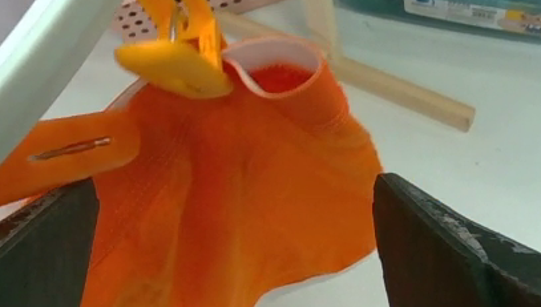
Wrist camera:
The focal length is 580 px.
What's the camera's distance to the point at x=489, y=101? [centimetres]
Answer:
It's 49.9 centimetres away.
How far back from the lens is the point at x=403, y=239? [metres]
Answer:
It's roughly 0.123 metres from the lens.
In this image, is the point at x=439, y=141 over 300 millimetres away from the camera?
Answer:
Yes
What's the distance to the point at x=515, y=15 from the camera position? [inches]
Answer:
Estimated at 18.3 inches.
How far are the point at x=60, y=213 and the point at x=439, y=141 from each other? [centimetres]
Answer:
That's roughly 41.9 centimetres.
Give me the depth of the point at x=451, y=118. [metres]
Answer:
Approximately 0.495 metres.
